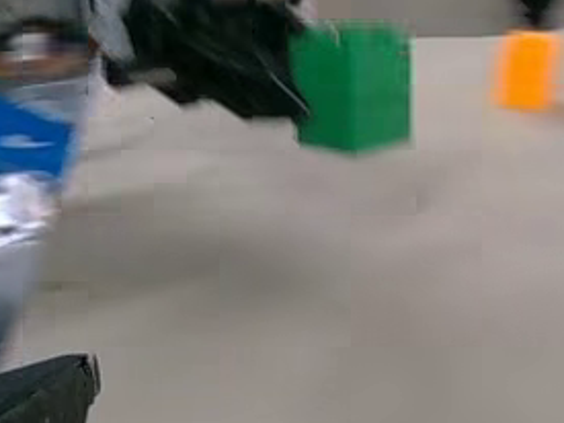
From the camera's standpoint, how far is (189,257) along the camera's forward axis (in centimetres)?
33.4

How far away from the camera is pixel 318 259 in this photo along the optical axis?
327 millimetres

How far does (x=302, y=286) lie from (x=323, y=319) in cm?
2.2

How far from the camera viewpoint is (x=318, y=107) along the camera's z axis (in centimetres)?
35.0

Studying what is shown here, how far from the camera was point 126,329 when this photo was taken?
29.4 centimetres

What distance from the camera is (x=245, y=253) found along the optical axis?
0.335 metres

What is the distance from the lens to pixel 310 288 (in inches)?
12.21

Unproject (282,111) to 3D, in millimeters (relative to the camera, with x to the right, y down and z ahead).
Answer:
(0, -41, 351)

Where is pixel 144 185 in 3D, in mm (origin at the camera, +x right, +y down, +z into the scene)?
(-65, -12, 396)

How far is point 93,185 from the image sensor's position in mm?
397

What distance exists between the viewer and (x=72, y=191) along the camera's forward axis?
392 mm

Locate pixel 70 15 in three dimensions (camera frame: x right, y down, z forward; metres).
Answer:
(-0.093, -0.086, 0.379)

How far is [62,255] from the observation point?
13.33 inches
